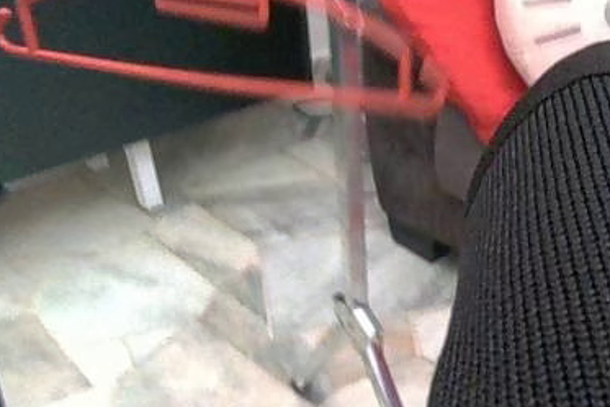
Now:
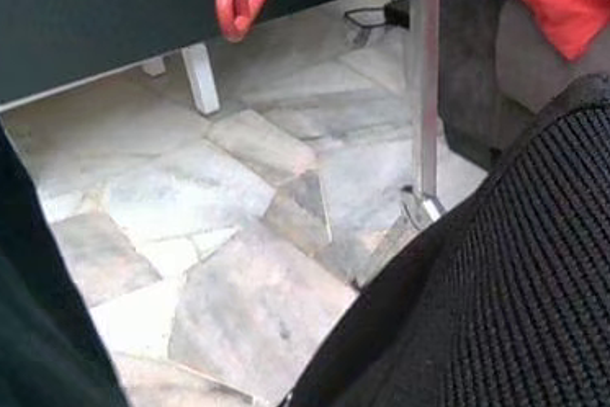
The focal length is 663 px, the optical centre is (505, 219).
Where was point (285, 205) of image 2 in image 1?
[225, 303]
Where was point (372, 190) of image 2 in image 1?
[315, 285]
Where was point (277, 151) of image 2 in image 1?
[219, 246]
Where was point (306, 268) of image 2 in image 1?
[244, 370]
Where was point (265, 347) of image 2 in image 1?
out of view
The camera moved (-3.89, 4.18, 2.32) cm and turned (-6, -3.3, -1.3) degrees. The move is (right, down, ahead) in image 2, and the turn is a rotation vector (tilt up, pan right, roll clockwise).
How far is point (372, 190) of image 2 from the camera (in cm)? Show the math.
Same point in image 1: (315, 285)
Lens distortion: small
Without the rotation = (315, 285) rotated by (6, 3.3, 1.3) degrees = (356, 211)
Disparity in y = 211 - 190 = 21 px
Pixels from centre = 211 - 219 = -8 px
Depth = (focal length · move down - pixels from centre · move ahead) / disparity = (663 · 4.18 - (-8) · 2.32) / 21 = (2771.34 - (-18.56)) / 21 = 2789.9 / 21 = 132.9 cm
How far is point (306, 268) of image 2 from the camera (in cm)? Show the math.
Same point in image 1: (244, 370)
Lens distortion: small
Without the rotation = (244, 370) rotated by (6, 3.3, 1.3) degrees = (289, 291)
Disparity in y = 291 - 268 = 23 px
Pixels from centre = 291 - 219 = 72 px
Depth = (focal length · move down - pixels from centre · move ahead) / disparity = (663 · 4.18 - 72 · 2.32) / 23 = (2771.34 - 167.04) / 23 = 2604.3 / 23 = 113.2 cm
